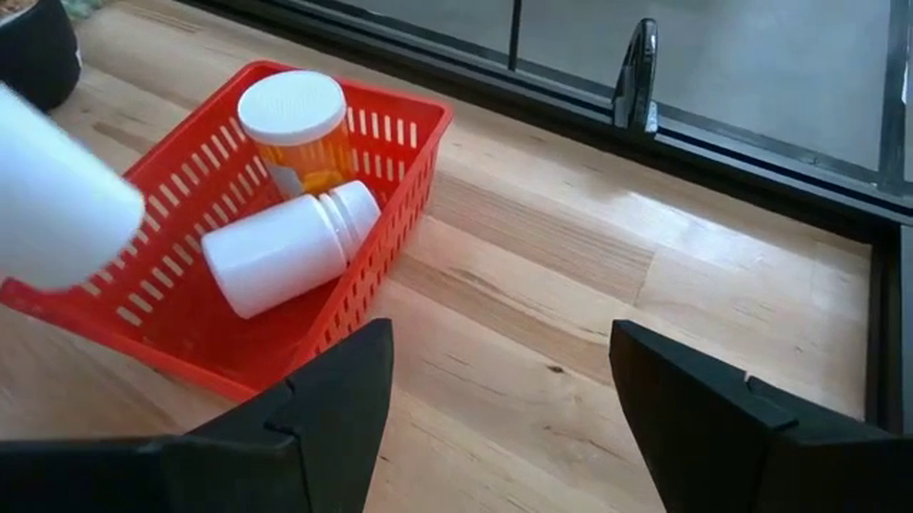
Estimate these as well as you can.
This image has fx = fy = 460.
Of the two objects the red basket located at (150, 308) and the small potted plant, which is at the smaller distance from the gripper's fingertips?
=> The red basket
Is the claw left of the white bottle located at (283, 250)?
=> Nope
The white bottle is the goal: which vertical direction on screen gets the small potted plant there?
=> Down
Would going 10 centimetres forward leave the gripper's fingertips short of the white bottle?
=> Nope
